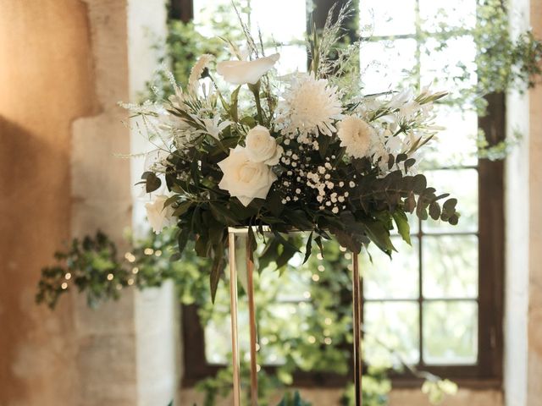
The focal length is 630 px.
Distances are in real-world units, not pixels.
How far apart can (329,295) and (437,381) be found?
1.85ft

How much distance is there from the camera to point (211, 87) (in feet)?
4.99

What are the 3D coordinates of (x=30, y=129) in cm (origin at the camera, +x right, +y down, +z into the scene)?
(-89, -27, 234)

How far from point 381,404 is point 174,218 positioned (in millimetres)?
1372

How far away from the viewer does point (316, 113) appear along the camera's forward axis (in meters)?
1.37

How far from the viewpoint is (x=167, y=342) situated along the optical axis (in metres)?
2.62

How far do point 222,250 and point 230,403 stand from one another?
1304 mm

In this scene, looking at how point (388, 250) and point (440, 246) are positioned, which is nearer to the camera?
point (388, 250)

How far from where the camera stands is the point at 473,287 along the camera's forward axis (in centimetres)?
263

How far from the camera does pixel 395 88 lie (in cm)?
221

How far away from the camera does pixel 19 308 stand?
93.1 inches

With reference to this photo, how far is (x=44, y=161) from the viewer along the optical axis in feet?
7.71

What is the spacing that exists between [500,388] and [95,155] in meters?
1.88

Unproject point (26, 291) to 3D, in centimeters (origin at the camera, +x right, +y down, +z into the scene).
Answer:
(-91, 33, 236)

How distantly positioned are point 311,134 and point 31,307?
146 cm

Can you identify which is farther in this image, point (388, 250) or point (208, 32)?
point (208, 32)

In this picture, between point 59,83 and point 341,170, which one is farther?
point 59,83

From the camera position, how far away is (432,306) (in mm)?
2639

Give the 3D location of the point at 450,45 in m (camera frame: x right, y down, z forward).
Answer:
(0.65, -0.58, 2.31)

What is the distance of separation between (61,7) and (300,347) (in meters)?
1.59

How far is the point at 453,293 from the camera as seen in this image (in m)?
2.63
